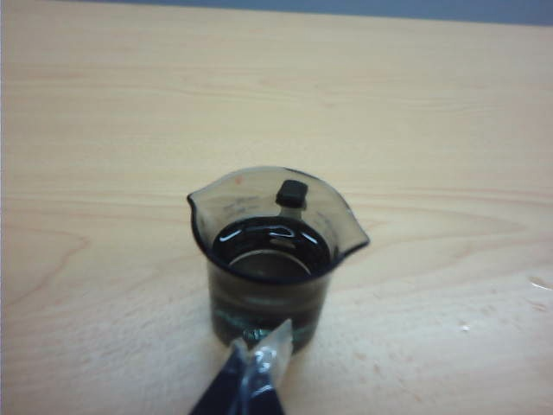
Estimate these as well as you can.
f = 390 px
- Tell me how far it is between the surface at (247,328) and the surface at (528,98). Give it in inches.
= 14.3
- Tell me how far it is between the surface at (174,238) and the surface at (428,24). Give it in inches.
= 17.9
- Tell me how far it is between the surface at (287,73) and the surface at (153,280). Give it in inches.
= 9.7
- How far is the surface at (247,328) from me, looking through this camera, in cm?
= 15.0
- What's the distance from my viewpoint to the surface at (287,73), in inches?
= 14.3
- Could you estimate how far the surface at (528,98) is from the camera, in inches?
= 14.6
